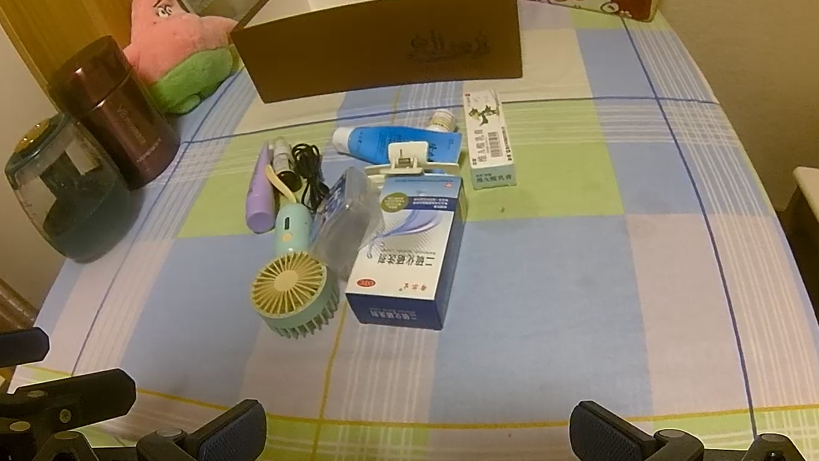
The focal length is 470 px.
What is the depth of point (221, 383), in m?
0.342
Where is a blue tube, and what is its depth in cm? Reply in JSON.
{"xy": [369, 142], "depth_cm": 44.4}
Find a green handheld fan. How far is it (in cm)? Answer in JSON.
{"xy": [289, 298], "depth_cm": 33.5}
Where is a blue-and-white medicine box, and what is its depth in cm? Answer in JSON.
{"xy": [410, 255], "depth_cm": 32.6}
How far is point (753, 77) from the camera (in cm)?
76.7
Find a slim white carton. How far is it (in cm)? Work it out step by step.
Pixel: (489, 139)
Endpoints: (466, 142), (507, 136)
Apparent size = √((507 - 466)² + (142 - 136)²) = 41 px
True size ≈ 3.8 cm
Distance = focal length × true size / apparent size = 470 × 3.8 / 41 = 43.6 cm
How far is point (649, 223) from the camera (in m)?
0.351
